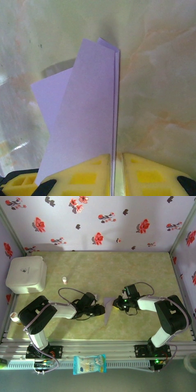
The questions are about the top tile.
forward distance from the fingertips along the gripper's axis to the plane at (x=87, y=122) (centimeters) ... 0.5
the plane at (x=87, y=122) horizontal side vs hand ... left
